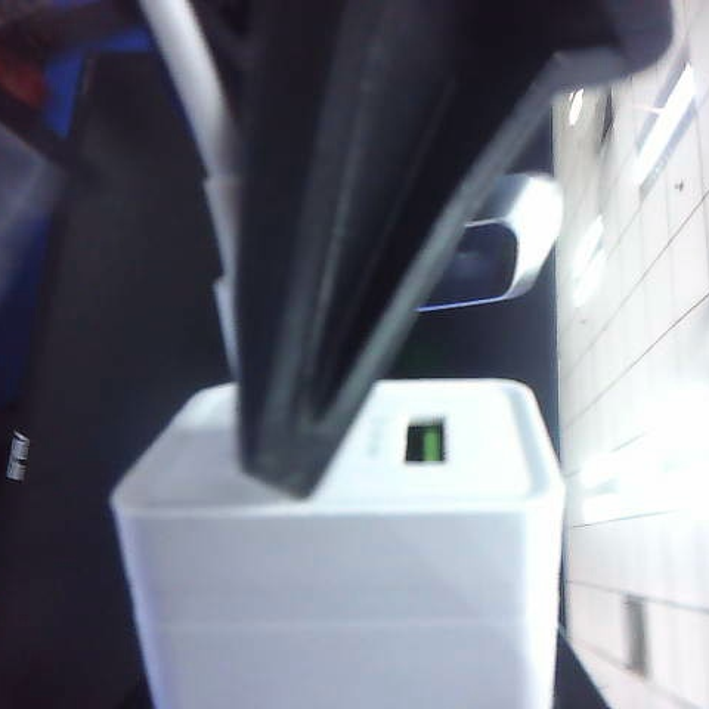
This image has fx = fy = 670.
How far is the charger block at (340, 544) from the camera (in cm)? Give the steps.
Actual size ~ 4.7 cm
Endpoints: (120, 544), (560, 544)
Size in the image = 560 - 120 = 440 px
Depth = focal length * actual size / size in the image = 670 * 4.7 / 440 = 7.2 cm
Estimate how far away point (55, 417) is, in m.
0.47
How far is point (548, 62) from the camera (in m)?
0.09
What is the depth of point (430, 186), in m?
0.08
